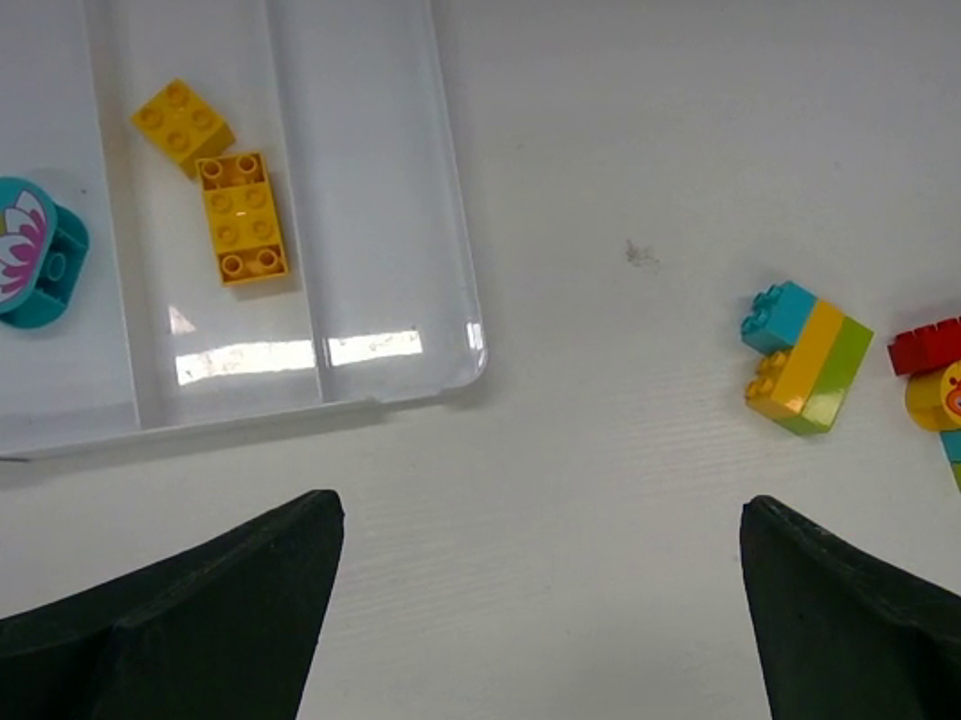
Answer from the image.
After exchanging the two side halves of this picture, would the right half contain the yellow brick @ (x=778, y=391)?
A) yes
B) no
B)
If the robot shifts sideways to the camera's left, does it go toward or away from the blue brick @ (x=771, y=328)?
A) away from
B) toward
A)
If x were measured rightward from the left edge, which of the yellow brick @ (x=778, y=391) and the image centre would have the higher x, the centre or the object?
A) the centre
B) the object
B)
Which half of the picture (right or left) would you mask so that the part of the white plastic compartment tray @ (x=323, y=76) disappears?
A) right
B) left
B)
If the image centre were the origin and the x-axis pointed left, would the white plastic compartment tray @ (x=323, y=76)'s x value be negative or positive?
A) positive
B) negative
A)
